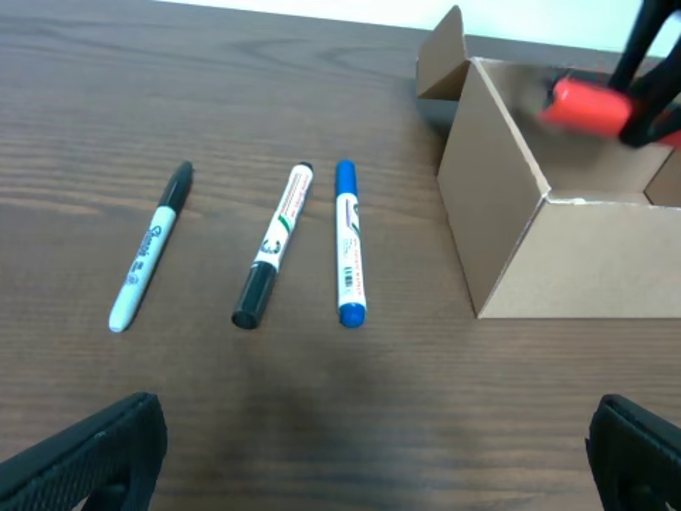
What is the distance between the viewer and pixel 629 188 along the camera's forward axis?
0.379 meters

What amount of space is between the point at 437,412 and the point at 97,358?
0.575 ft

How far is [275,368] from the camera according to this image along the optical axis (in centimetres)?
24.4

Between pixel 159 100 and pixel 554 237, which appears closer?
pixel 554 237

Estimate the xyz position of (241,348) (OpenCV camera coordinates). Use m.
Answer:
(-0.052, 0.050, 0.250)

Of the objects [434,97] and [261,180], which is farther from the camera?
[434,97]

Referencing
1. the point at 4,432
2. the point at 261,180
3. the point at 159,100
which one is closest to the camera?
the point at 4,432

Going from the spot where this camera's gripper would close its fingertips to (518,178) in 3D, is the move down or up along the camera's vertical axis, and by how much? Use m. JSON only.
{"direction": "up", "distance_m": 0.073}

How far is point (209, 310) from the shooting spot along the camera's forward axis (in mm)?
265

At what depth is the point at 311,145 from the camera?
37.9cm

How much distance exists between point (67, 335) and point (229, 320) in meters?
0.081

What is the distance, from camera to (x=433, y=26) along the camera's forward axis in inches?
22.29

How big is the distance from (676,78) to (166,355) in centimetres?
29.4

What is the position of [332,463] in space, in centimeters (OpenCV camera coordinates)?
(-0.3, 9.7, 21.4)

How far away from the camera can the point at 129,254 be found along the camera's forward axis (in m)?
0.286

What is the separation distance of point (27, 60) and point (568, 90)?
443 millimetres

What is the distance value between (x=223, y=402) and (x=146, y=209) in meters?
0.149

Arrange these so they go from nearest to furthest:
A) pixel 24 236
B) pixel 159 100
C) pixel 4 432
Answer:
pixel 4 432
pixel 24 236
pixel 159 100

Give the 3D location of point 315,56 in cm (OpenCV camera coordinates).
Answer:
(-2.5, -20.9, 48.6)

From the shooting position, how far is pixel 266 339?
255 millimetres

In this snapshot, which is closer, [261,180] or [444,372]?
[444,372]

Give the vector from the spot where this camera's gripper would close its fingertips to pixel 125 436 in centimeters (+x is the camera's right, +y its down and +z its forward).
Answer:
(-4.4, -0.2, -1.1)

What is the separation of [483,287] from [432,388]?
6.8cm

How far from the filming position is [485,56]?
1.766 feet

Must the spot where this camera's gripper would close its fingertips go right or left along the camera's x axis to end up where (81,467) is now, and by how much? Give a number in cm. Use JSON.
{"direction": "left", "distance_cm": 4.6}

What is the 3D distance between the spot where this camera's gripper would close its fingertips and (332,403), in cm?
14.5

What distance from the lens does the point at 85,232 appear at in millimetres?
295
